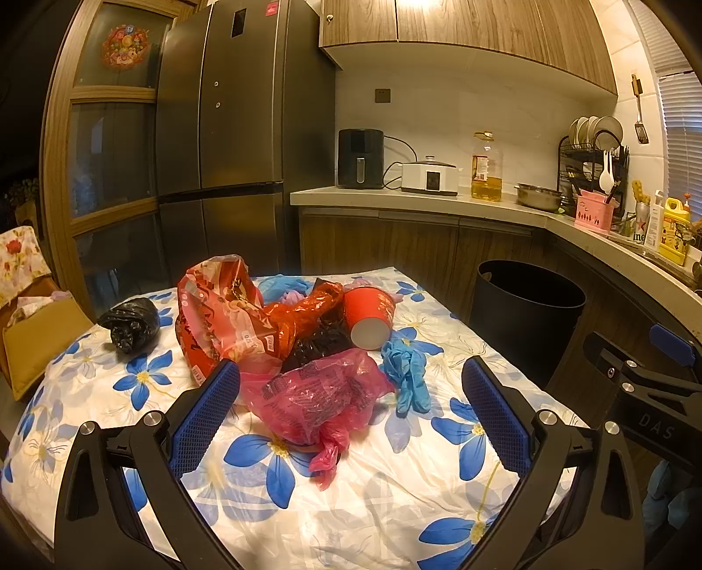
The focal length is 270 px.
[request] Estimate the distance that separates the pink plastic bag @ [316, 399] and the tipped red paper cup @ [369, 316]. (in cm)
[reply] 15.2 centimetres
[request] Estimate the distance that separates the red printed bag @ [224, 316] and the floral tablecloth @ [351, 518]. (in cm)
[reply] 21.9 centimetres
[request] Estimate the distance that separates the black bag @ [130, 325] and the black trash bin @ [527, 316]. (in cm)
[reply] 57.4 centimetres
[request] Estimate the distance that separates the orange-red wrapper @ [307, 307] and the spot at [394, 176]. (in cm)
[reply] 119.4 centimetres
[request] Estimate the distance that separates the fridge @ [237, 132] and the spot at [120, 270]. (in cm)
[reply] 86.4 centimetres
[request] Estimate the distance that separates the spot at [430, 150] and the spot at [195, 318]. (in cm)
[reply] 144.0 centimetres
